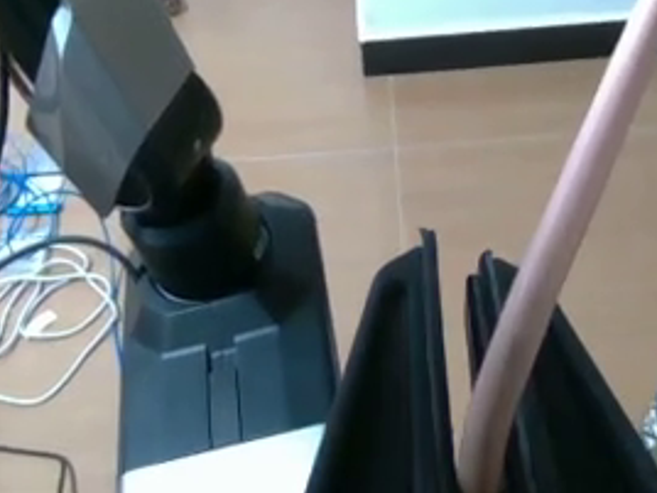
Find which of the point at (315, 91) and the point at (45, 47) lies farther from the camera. point at (315, 91)
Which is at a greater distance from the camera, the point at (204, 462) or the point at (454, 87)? point at (454, 87)
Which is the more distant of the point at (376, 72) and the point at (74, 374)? point at (376, 72)
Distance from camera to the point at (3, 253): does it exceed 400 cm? No
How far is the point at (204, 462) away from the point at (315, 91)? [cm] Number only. 163
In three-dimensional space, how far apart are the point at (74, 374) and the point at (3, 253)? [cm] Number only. 40
